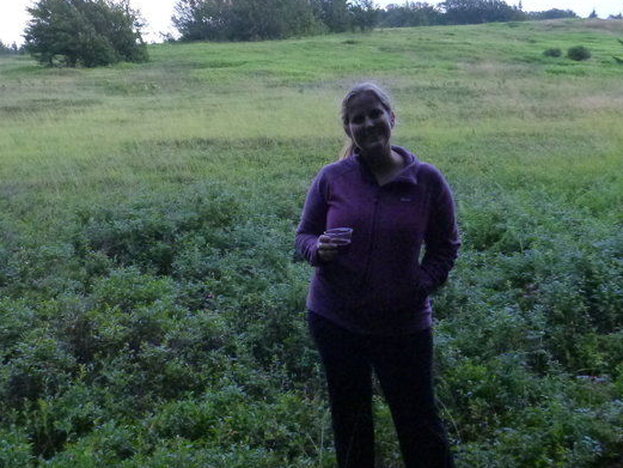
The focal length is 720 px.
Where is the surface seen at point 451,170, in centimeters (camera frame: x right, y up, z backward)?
(208, 95, -1092)

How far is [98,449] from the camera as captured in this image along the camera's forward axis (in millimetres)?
3919

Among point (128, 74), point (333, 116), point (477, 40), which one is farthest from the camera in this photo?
point (477, 40)

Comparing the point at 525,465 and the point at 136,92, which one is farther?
the point at 136,92

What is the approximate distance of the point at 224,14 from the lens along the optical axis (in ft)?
179

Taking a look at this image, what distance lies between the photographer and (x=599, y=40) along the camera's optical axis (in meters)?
48.9

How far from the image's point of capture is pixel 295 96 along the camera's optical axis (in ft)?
67.8

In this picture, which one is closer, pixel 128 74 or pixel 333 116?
pixel 333 116

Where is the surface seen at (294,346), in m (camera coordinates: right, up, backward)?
(-0.12, -0.81, -5.27)

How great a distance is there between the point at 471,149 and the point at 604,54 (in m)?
30.7

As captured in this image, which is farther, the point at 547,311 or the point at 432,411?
the point at 547,311

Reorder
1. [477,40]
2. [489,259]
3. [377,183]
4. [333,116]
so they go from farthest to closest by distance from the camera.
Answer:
[477,40]
[333,116]
[489,259]
[377,183]

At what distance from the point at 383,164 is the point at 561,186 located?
23.4 ft

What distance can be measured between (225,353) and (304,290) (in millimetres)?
921

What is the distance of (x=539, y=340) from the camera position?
5.15 meters

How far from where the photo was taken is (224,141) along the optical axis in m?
13.9

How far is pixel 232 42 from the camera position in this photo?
50.9 metres

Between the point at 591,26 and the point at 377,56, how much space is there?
35487 millimetres

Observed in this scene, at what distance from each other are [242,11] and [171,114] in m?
37.8

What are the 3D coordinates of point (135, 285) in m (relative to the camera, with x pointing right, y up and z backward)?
(-1.55, -0.45, -6.30)

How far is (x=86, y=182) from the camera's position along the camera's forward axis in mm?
10802

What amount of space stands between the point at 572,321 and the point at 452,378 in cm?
135

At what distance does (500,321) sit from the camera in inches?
205
